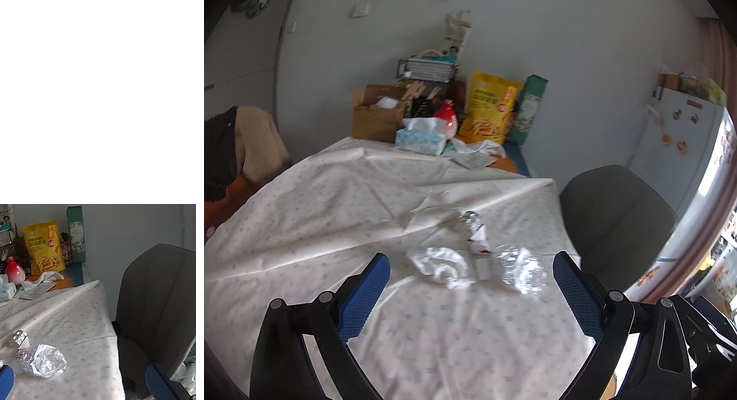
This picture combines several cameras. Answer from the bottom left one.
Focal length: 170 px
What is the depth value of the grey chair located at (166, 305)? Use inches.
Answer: I'd say 23.8 inches.
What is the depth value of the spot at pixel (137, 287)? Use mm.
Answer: Roughly 724 millimeters from the viewpoint.
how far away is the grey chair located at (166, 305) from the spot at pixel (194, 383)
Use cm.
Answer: I'd say 65.7 centimeters.
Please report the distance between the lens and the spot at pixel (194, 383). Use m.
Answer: 0.848 meters.
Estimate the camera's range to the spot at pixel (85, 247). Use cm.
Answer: Roughly 105.5 centimeters from the viewpoint.
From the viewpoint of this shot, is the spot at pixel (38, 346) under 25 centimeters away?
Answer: nope
